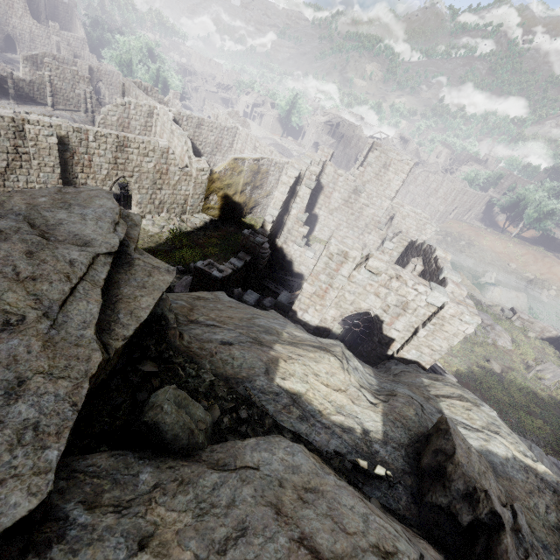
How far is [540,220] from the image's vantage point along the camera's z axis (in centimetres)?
5259

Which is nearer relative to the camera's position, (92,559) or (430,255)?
(92,559)

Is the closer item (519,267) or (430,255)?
(430,255)

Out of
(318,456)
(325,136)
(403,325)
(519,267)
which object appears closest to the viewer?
(318,456)

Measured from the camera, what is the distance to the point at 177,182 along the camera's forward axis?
891 inches

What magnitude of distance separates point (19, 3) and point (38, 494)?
82040 mm

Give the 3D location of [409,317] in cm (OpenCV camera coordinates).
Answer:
(503, 144, 1084)

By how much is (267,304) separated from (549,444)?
59.6 feet

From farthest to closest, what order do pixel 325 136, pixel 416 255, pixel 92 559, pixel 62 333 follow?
pixel 325 136 → pixel 416 255 → pixel 62 333 → pixel 92 559

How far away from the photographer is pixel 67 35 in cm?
5519

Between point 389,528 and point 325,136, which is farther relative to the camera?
point 325,136

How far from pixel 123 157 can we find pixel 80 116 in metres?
26.8

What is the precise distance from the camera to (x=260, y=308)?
13.0 metres

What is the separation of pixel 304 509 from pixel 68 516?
211cm

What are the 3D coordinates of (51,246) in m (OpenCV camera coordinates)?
(-3.13, -0.46, 3.83)

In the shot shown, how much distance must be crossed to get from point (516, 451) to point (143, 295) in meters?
8.23

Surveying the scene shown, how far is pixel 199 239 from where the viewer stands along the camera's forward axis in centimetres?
2327

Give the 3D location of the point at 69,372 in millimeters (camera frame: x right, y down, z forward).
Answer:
(-1986, 871, 2643)

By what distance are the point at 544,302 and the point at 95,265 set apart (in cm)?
5958

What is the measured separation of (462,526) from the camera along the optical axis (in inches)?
154

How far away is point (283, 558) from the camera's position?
2.39 metres

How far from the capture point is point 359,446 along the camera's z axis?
4.88 metres

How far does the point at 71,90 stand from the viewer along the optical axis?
37062mm
